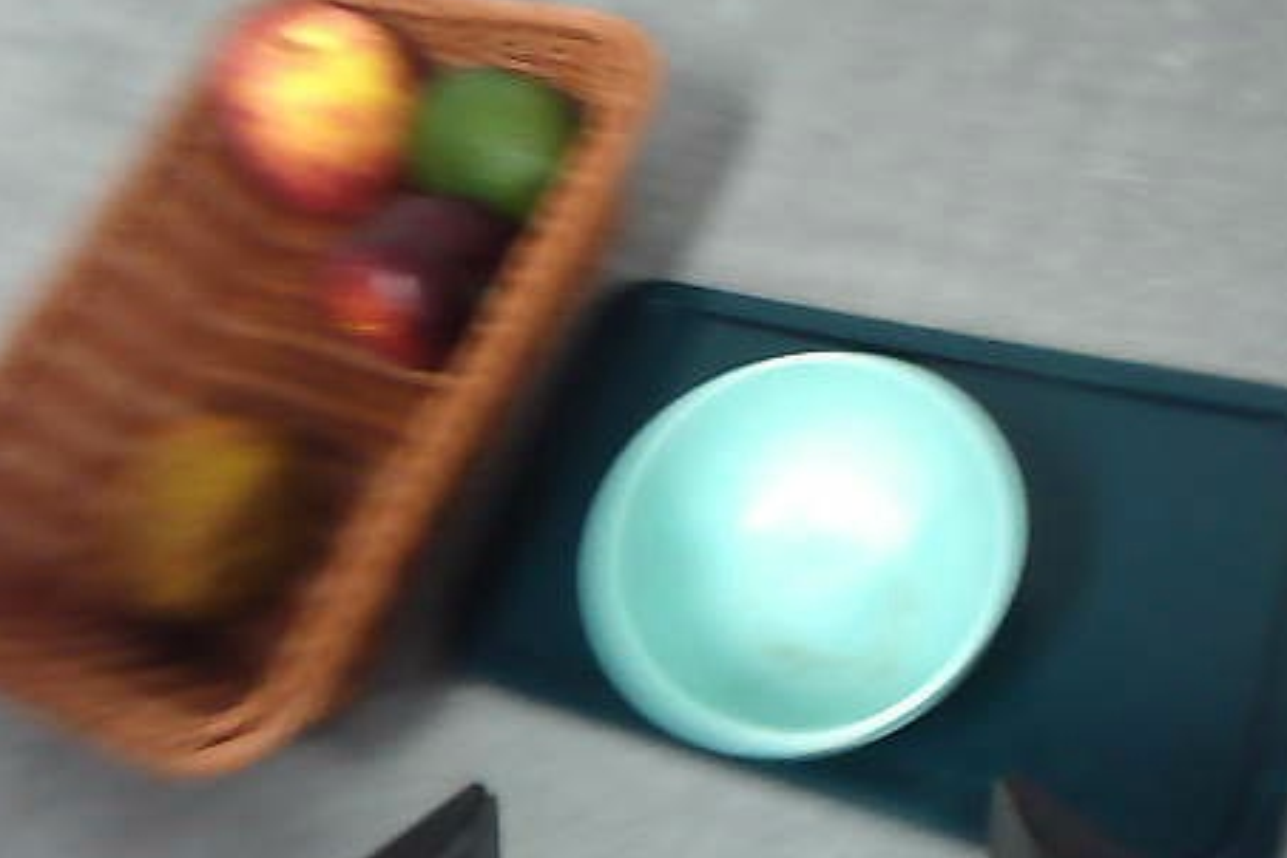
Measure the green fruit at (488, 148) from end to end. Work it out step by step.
Actual size ≈ 4.8 cm
Opposite edges: (471, 200), (512, 76)
Size in pixels = √((512 - 471)² + (200 - 76)²) = 131 px
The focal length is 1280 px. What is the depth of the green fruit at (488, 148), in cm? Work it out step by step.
Depth = focal length × actual size / size in pixels = 1280 × 4.8 / 131 = 46.9 cm
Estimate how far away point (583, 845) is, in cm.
39.7
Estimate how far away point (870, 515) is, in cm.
41.3
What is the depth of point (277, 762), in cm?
43.3
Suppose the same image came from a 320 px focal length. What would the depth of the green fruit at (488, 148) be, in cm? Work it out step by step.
Depth = focal length × actual size / size in pixels = 320 × 4.8 / 131 = 11.7 cm
